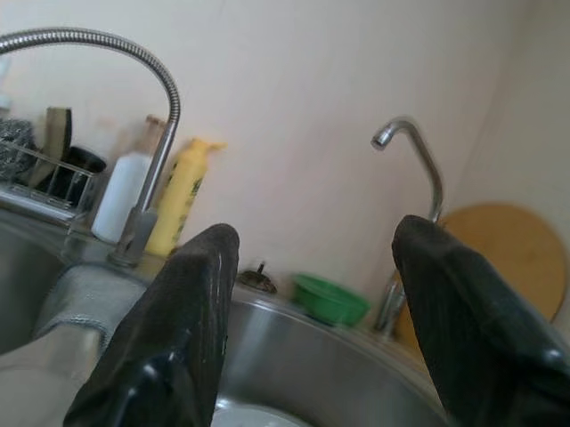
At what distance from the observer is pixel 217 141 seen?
1.991 feet

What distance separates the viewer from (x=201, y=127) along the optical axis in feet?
1.957

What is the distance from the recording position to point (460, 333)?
0.209 ft

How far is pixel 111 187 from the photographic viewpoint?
0.512 metres

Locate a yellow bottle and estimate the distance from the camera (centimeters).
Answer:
(177, 191), 54.5 centimeters

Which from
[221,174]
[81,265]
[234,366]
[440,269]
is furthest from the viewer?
[221,174]

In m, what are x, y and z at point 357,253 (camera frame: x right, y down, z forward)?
(0.147, 0.091, 0.736)

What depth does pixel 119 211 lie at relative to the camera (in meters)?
0.510

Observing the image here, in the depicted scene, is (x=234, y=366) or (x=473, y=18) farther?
(x=473, y=18)

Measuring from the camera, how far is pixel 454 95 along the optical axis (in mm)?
825

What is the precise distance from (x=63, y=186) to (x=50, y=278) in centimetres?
14.9

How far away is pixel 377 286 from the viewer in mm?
758

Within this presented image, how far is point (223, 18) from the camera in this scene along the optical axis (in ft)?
1.961

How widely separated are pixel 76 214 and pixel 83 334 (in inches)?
10.58

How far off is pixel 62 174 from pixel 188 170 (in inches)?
6.61

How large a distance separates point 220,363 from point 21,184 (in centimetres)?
51.8

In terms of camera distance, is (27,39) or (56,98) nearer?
(27,39)

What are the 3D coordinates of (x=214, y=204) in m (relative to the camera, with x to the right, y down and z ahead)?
(-0.119, -0.007, 0.608)
